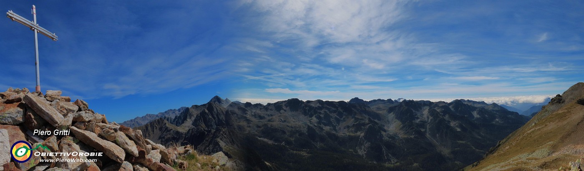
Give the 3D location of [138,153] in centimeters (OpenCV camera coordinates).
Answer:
(-1229, 540, 1958)

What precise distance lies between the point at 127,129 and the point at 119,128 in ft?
3.79

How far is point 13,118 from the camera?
17469mm

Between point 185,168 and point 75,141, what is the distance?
9.02 metres

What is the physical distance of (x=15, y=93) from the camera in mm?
19766

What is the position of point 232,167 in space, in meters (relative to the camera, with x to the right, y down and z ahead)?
(-7.22, 9.81, 29.52)

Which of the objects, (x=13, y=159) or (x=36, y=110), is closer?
(x=13, y=159)

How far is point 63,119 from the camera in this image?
59.9ft

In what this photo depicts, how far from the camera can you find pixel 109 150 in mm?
17500

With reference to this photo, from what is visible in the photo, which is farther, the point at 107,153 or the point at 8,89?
the point at 8,89

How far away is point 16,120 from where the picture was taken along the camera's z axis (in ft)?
57.5

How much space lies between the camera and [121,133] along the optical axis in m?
20.1

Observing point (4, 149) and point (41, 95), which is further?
point (41, 95)

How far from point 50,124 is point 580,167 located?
6324cm

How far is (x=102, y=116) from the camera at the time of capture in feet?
76.3

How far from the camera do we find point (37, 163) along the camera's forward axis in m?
14.9

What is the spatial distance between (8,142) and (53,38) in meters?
20.5

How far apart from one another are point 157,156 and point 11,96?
1134 cm

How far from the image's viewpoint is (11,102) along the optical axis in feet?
61.8

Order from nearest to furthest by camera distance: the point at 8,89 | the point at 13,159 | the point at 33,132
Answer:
the point at 13,159 < the point at 33,132 < the point at 8,89

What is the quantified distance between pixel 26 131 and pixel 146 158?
26.2ft

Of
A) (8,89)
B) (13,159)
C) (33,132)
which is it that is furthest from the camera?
(8,89)

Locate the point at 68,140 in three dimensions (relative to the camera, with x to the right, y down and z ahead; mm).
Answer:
(-15267, 3763, 16734)
